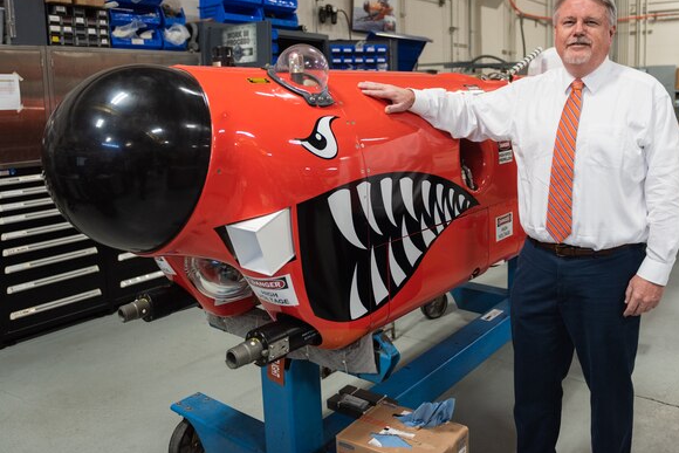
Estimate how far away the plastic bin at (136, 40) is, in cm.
419.9
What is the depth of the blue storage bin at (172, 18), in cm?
450.0
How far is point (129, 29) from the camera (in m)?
4.137
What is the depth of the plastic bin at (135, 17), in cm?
415.6
